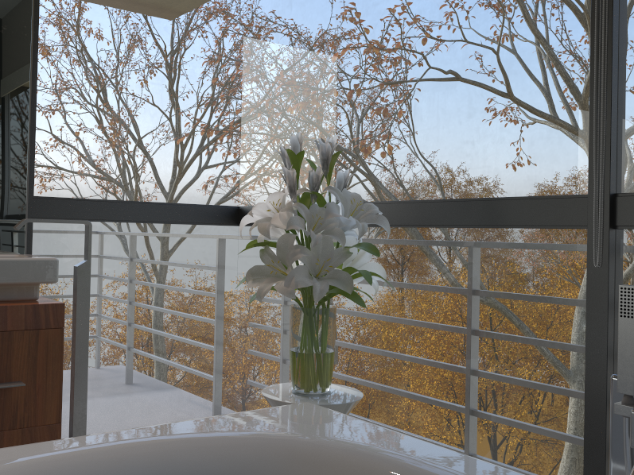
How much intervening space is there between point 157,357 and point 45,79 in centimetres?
432

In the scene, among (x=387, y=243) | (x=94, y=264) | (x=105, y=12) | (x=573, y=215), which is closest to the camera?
(x=573, y=215)

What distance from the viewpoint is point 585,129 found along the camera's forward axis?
12.7 metres

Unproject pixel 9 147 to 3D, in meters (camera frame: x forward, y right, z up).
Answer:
(2.64, -1.18, 0.35)

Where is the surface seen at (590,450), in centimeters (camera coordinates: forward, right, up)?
(190, 72, -56)

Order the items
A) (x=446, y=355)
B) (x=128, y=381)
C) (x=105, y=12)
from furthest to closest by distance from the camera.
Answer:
(x=446, y=355) > (x=128, y=381) > (x=105, y=12)

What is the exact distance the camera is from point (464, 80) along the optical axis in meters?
11.7

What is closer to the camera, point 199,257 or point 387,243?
point 199,257

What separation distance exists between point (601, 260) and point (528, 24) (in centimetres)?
1145

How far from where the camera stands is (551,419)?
109 ft

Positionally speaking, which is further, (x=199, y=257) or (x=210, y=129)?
(x=210, y=129)

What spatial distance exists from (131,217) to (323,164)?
1244mm

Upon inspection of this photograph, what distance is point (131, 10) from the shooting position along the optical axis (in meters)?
8.82

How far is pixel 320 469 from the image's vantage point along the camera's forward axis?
4.91ft

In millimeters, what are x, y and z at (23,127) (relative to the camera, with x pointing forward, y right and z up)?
(2675, -1137, 427)

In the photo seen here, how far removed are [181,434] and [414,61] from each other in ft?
11.7

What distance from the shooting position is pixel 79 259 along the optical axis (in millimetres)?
5128

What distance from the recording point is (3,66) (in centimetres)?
262

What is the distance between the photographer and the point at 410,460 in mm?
1449

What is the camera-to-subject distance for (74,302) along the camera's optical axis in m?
2.55

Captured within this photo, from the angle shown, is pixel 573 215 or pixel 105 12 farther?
pixel 105 12

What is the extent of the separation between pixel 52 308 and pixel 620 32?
15.6 ft

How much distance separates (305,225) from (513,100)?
1119 cm
